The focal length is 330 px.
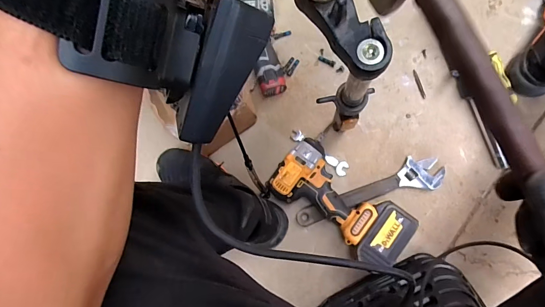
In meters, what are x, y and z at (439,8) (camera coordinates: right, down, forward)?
(0.102, -0.089, 0.197)

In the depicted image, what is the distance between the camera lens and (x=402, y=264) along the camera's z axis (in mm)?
581

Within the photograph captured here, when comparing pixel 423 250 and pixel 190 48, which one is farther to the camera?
pixel 423 250

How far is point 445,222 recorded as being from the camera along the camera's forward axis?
1.990 feet

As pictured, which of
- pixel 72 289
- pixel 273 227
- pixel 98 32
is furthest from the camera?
pixel 273 227

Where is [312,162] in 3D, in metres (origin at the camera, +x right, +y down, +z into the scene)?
(0.075, 0.016, 0.598)

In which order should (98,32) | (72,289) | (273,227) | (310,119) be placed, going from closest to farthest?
1. (98,32)
2. (72,289)
3. (273,227)
4. (310,119)

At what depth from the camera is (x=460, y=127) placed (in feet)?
2.02

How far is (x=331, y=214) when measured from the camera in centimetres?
58.6

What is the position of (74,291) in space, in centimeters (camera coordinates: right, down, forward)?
(-7.4, 5.2, 13.2)

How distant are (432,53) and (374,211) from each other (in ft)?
1.13

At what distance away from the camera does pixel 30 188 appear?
11.2 cm

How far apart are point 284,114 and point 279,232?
0.23 metres

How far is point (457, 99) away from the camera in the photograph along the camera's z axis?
2.045 feet

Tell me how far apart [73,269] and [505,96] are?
24.3 cm

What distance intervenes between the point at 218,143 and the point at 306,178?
0.657 feet

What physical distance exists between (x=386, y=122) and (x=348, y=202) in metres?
0.17

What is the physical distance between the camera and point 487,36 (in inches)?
25.06

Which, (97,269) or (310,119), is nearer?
(97,269)

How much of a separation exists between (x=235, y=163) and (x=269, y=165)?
0.07 meters

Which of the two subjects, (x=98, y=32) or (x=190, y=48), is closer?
(x=98, y=32)

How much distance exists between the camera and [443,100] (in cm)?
62.7

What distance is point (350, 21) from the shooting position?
297mm
